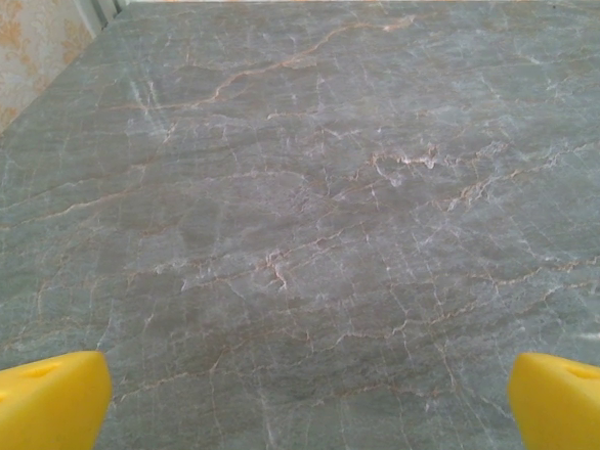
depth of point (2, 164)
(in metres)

0.268 metres

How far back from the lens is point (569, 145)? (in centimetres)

23.2 centimetres

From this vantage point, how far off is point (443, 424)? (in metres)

0.148 metres

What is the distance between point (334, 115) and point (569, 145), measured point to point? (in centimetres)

14.2 centimetres

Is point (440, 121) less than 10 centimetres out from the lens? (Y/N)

N

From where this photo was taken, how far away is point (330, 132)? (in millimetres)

258 millimetres

